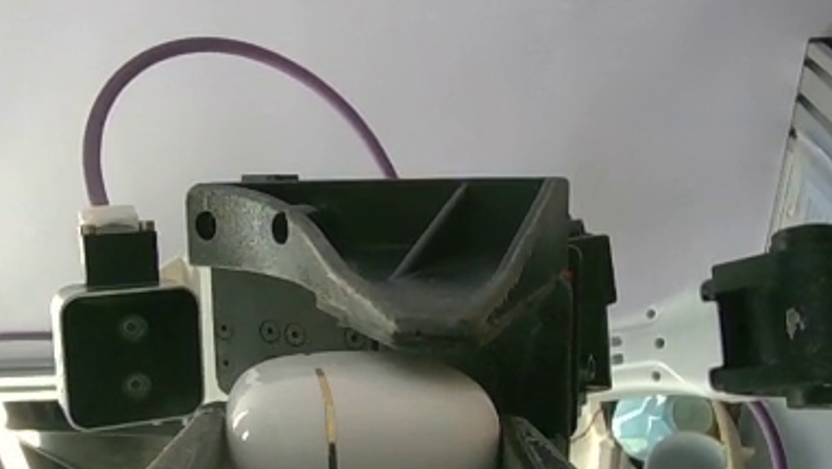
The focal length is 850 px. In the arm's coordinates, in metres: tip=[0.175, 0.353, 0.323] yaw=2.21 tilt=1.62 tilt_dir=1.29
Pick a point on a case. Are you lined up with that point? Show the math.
Case: at (364, 437)
Spot straight below the gripper: right of the picture
Offset right in the picture ≈ -0.015 m
Offset up in the picture ≈ 0.000 m
Picture right, in the arm's axes = (cos(yaw), sin(yaw)) = (cos(2.21), sin(2.21)) = (-0.597, 0.803)
Picture up, in the arm's axes = (-sin(yaw), cos(yaw)) = (-0.803, -0.597)
Move = offset right · picture right + offset up · picture up = -0.015 · (-0.597, 0.803) + 0.000 · (-0.803, -0.597) = (0.009, -0.012) m
New position = tip + move = (0.175, 0.353) + (0.009, -0.012) = (0.184, 0.341) m
Length of the move = √(0.009² + (-0.012)²) = 0.015 m
Lined up (within 0.02 m)? 0.015 < 0.02, so yes
